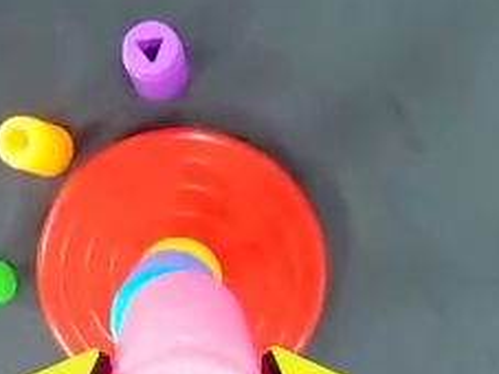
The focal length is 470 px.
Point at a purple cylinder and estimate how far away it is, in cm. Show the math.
Position in the image: (152, 49)
Edges: (128, 75), (183, 47)
Apparent size = √((183 - 128)² + (75 - 47)²) = 62 px
Actual size ≈ 3.1 cm
Depth = focal length × actual size / apparent size = 470 × 3.1 / 62 = 23.5 cm
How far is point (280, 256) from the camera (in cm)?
25.1
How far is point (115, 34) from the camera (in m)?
0.282
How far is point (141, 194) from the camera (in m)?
0.254
